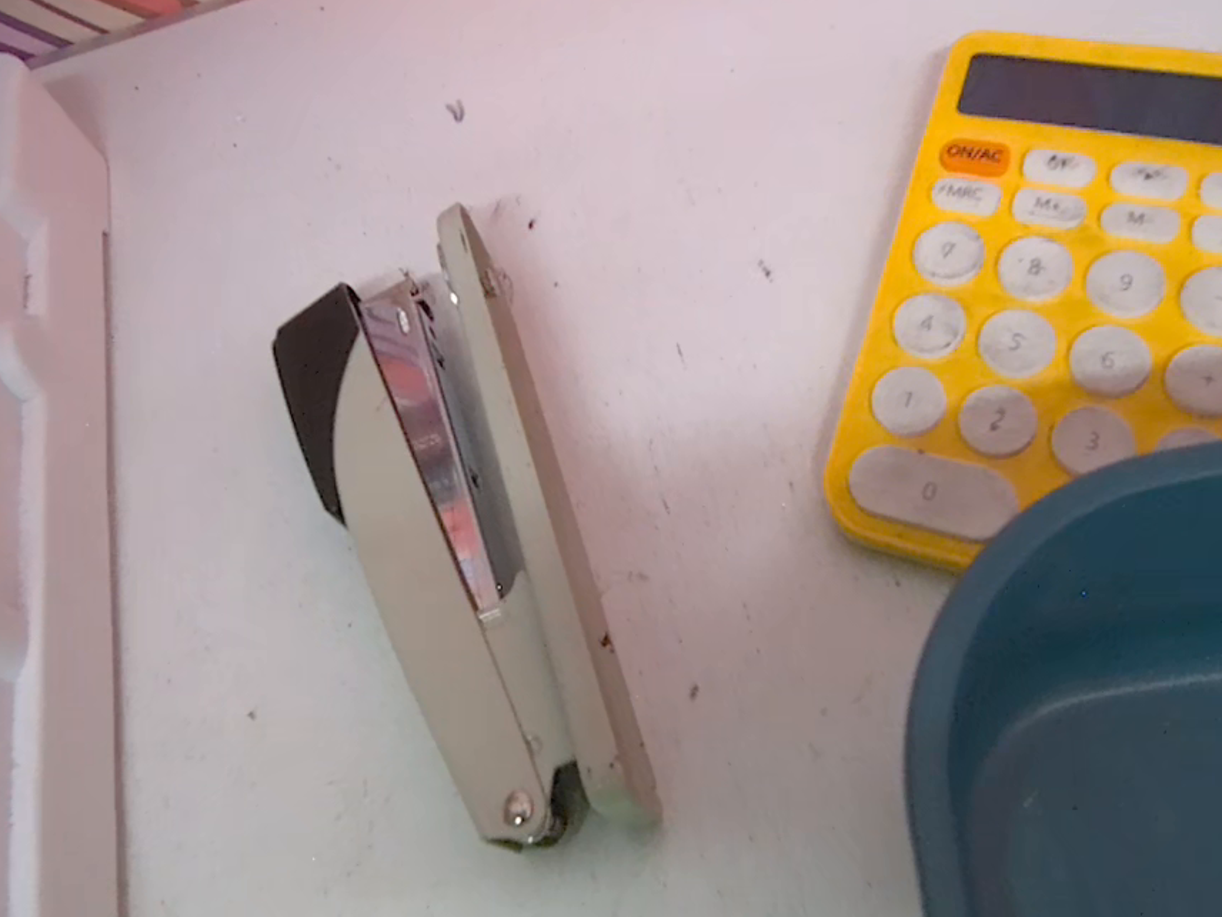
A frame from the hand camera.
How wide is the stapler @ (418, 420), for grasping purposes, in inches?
1.9 inches
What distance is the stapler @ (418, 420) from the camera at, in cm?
23.2 centimetres
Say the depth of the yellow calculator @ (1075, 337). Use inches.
8.6 inches
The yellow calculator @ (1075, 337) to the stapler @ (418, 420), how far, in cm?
15.4 centimetres
